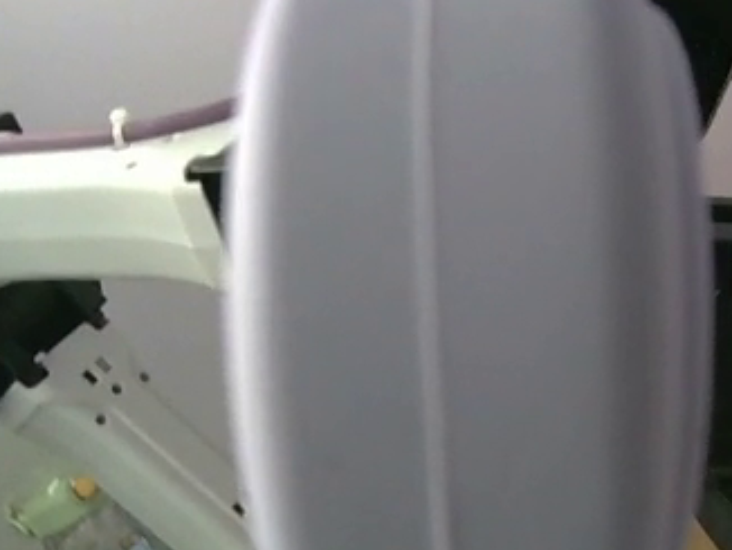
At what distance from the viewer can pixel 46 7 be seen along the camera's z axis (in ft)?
2.336

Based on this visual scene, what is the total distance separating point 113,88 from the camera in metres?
0.729

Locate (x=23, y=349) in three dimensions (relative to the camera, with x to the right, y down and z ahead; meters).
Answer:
(-0.163, 0.036, 0.450)

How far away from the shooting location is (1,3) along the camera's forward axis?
716mm

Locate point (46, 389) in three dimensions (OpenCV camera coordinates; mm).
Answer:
(-154, 57, 453)

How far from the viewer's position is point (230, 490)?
1.580 feet

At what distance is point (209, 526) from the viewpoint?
47.2 centimetres

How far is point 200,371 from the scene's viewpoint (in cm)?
83.7

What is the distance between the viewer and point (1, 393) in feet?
1.490

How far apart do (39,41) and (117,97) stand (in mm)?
69

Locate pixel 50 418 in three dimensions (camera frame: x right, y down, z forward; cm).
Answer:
(-15.4, 7.2, 45.9)

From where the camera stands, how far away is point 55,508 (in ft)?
2.684

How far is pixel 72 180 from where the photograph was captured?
367mm
